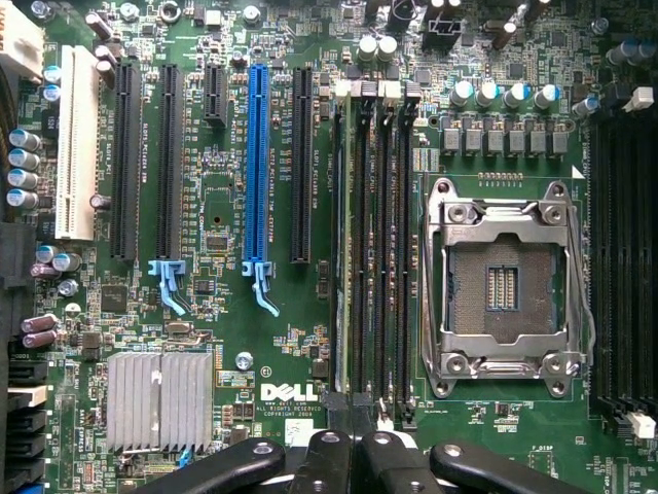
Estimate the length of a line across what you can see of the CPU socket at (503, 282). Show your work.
True size: about 8.4 cm
Opposite edges: (503, 200), (503, 378)
Size in pixels = 378 - 200 = 178 px
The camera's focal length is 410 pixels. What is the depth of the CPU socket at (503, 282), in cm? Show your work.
Depth = focal length * true size / size in pixels = 410 * 8.4 / 178 = 19.3 cm
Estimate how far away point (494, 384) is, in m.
0.193
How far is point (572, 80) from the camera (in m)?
0.199
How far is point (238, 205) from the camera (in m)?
0.193
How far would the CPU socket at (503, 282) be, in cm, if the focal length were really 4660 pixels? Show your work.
Depth = focal length * true size / size in pixels = 4660 * 8.4 / 178 = 219.9 cm
